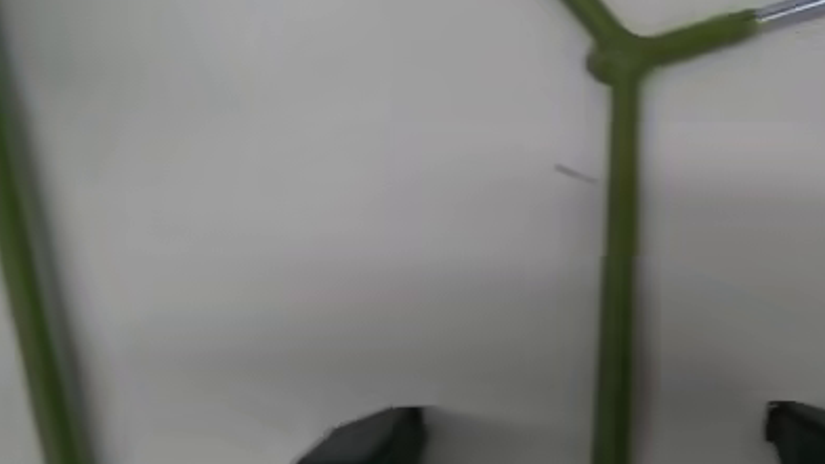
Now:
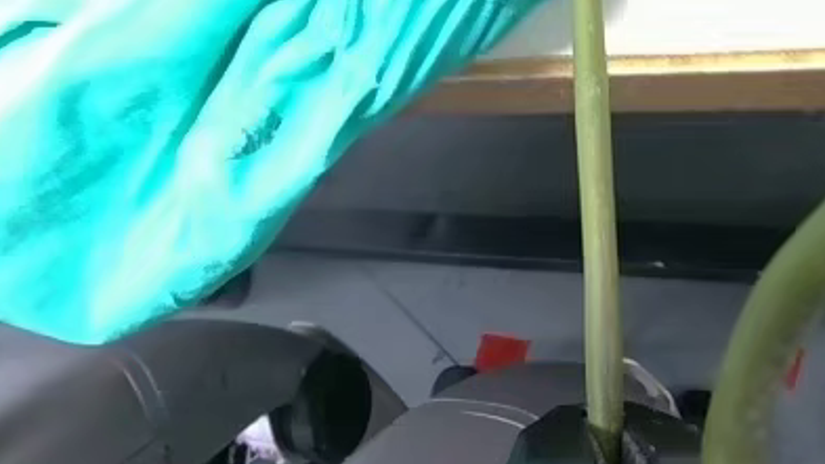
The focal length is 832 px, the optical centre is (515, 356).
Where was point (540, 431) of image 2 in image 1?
on the gripper
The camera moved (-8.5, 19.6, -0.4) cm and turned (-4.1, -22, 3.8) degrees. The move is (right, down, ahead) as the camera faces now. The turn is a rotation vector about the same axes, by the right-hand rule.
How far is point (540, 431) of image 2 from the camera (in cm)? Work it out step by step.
Same point in image 1: it moves with the camera, so can't triangulate
Depth by eye ≈ 8.4 cm
